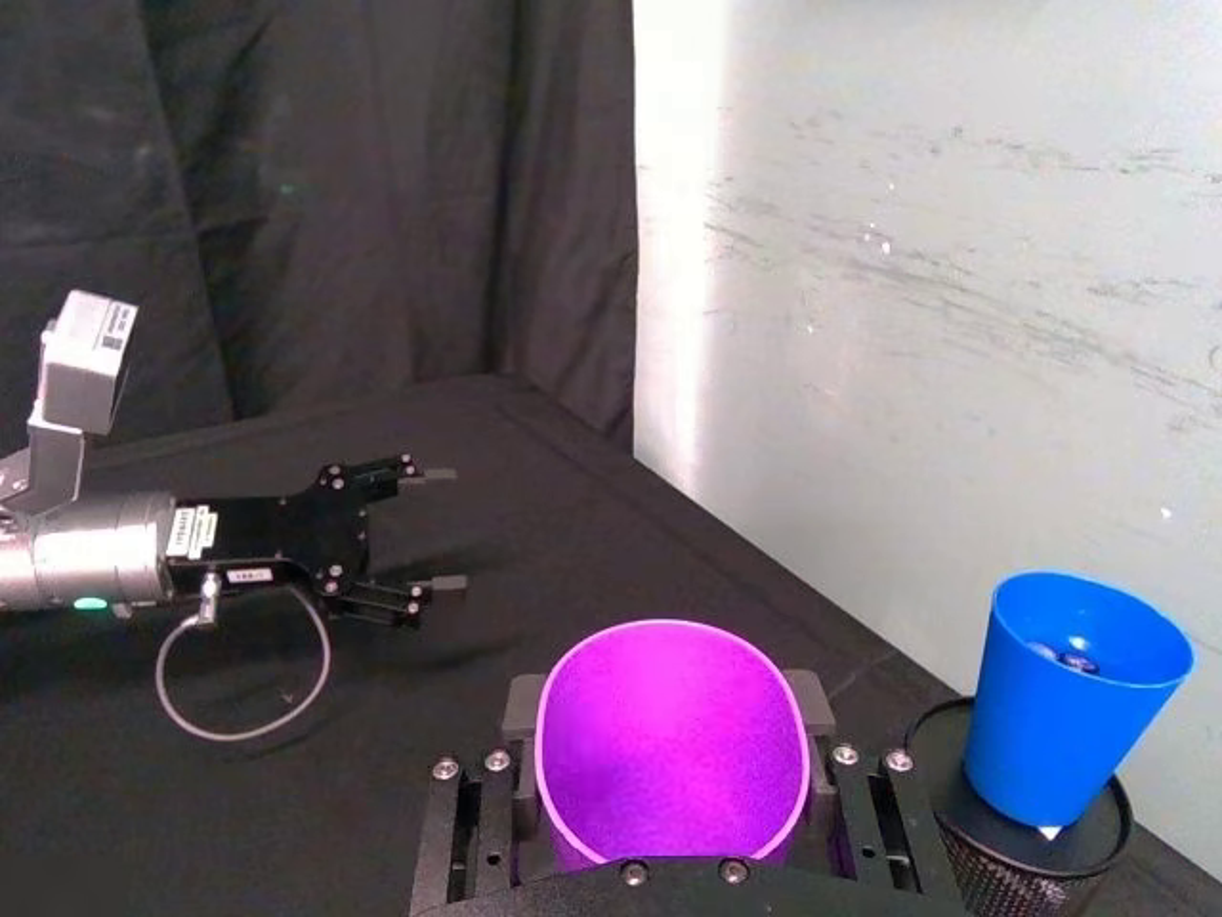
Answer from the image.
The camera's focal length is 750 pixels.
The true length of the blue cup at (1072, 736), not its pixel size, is 9 cm.
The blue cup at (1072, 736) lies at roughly 26 cm from the camera.
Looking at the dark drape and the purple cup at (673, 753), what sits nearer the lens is the purple cup.
